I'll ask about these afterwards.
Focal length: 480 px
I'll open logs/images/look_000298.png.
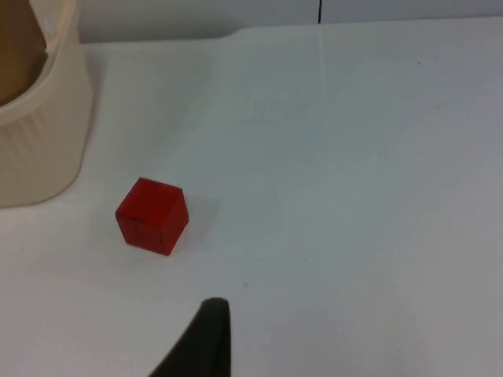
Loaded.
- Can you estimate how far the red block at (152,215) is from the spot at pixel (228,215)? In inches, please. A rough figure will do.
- 3 in
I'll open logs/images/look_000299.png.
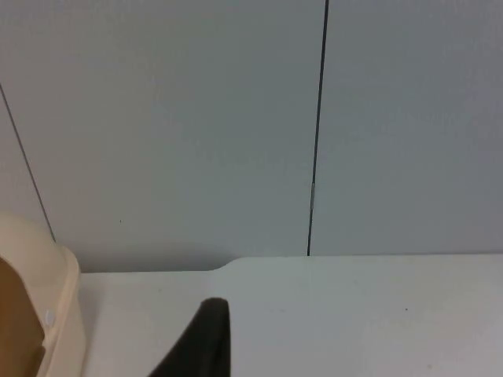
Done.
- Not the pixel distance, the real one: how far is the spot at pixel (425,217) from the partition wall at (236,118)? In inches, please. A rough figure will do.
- 12 in
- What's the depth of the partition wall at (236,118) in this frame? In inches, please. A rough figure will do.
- 23 in
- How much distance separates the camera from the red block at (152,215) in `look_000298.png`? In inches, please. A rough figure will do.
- 17 in
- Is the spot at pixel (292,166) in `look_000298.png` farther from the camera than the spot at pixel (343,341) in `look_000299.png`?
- no
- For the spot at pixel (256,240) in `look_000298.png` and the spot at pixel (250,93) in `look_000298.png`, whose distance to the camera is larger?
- the spot at pixel (250,93) in `look_000298.png`
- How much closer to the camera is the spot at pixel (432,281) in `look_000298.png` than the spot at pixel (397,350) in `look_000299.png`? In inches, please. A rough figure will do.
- 7 in
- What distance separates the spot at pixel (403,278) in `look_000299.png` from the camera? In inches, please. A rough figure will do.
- 28 in
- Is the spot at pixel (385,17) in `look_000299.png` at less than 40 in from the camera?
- yes
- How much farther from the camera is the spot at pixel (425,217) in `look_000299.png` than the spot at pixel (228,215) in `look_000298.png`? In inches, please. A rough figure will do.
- 8 in
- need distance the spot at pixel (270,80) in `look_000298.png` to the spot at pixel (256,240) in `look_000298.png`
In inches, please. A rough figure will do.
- 10 in
